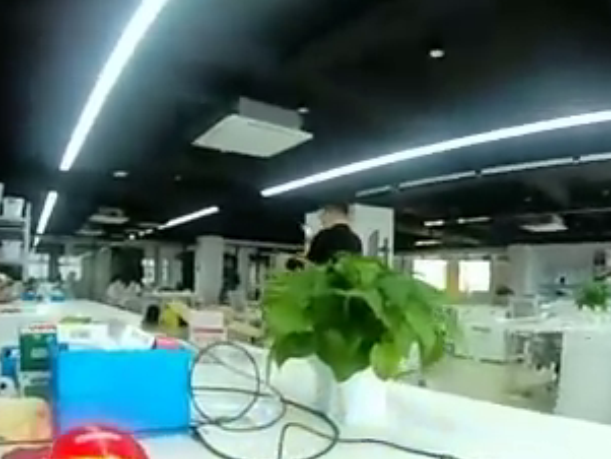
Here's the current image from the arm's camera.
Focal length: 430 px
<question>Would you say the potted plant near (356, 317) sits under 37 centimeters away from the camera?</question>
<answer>No</answer>
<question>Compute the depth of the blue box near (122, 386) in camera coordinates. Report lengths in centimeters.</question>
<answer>56.4 centimeters</answer>
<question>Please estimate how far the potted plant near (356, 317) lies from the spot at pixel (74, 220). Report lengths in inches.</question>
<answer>241.7 inches</answer>
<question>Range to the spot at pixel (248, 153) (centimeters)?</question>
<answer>462.4 centimeters</answer>
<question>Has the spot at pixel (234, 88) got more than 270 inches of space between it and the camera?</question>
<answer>No</answer>
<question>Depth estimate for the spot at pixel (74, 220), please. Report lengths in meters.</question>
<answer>5.722 meters</answer>
